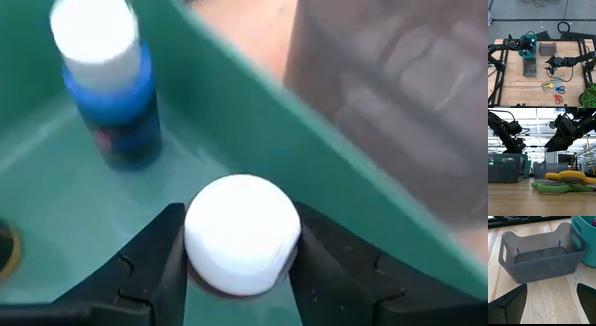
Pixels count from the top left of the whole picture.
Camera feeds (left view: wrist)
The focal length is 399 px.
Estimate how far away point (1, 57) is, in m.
0.179
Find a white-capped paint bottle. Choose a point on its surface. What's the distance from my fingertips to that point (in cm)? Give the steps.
Where the fingertips would meet: pixel (231, 215), depth ~ 11.0 cm
White-capped paint bottle: pixel (242, 233), depth ~ 8.7 cm
Forward = object depth - fingertip depth = 8.7 - 11.0 = -2.3 cm
Right of the fingertips ~ 0.0 cm
Down from the fingertips ~ 0.0 cm
Total distance = sqrt(forward**2 + right**2 + down**2) = sqrt((-2.3)**2 + 0.0**2 + 0.0**2) = 2.3 cm
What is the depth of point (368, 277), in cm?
6.5
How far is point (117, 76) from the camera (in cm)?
13.6
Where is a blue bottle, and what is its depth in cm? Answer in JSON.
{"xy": [121, 105], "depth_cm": 14.8}
